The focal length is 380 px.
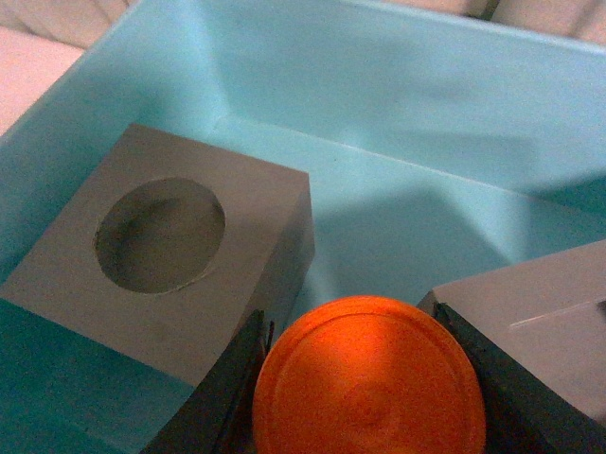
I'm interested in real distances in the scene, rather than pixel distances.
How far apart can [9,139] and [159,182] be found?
56 millimetres

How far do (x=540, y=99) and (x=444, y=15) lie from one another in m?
0.063

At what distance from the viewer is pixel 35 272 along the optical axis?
5.61 inches

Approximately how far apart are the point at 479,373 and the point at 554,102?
16.4 cm

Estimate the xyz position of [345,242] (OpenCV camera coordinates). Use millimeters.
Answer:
(26, 7, 234)

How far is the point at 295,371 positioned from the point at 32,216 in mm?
144

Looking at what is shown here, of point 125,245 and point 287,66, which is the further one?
point 287,66

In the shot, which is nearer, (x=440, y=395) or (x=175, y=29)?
(x=440, y=395)

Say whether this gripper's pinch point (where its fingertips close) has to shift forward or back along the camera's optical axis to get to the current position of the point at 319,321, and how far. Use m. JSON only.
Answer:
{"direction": "back", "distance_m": 0.019}

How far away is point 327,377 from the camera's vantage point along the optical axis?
0.258ft

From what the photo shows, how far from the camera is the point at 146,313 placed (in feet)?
0.434

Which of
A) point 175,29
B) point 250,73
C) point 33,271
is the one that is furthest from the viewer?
point 250,73

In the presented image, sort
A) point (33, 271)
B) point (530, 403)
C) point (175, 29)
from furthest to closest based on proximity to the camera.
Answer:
1. point (175, 29)
2. point (33, 271)
3. point (530, 403)

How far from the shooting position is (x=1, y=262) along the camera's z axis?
0.151 metres

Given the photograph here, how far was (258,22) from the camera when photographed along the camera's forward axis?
0.206 meters

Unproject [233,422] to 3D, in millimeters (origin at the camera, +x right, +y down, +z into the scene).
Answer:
(-13, 35, 68)

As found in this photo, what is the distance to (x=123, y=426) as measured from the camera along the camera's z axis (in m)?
0.187

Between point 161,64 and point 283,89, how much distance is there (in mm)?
74

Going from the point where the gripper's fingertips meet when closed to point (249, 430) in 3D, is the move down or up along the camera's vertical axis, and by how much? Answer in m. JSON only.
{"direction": "down", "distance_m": 0.019}

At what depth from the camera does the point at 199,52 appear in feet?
0.751

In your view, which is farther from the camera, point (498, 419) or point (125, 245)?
point (125, 245)

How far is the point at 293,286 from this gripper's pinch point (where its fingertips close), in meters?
0.095

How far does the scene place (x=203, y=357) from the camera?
4.87 inches

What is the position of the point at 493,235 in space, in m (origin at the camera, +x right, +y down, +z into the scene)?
(0.118, 0.003, 0.232)

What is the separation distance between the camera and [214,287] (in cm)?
13.6

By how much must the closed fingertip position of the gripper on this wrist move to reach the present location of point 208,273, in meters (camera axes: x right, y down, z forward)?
(-0.043, -0.007, 0.038)

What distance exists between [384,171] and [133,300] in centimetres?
18.0
